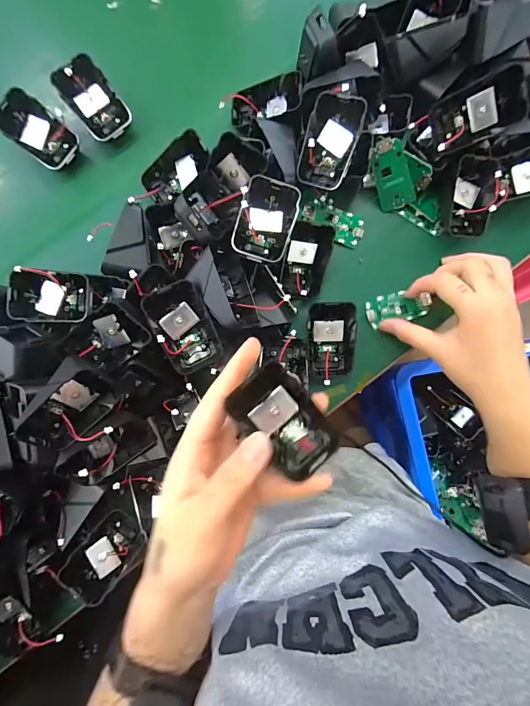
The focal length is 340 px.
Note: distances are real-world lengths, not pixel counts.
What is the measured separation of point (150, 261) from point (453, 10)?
355 millimetres

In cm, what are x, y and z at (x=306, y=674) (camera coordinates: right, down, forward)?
(2.3, 18.2, 19.5)

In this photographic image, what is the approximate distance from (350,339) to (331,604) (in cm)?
21.2

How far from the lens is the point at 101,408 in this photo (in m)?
0.27

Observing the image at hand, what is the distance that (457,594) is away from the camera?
230 mm

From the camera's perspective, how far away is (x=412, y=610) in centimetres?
22.8

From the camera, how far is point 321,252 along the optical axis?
0.32 metres

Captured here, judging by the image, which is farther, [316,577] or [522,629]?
[316,577]

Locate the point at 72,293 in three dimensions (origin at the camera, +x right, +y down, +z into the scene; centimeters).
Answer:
(-17.3, -5.4, 30.9)

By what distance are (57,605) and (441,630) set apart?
32.4 cm

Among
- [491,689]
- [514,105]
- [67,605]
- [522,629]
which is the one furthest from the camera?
[67,605]

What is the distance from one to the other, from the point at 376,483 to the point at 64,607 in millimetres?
344

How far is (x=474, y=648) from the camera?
0.645 feet

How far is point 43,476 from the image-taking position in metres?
0.29

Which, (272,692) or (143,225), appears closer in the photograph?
(272,692)

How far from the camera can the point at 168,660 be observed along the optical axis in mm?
234

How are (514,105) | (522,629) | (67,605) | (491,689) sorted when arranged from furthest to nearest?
1. (67,605)
2. (514,105)
3. (522,629)
4. (491,689)

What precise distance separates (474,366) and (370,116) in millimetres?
248

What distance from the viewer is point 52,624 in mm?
314

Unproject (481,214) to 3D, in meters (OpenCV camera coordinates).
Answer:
(0.207, -0.133, 0.330)

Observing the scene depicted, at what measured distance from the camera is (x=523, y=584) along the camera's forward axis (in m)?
0.28

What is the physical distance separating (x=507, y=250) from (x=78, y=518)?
18.74 inches
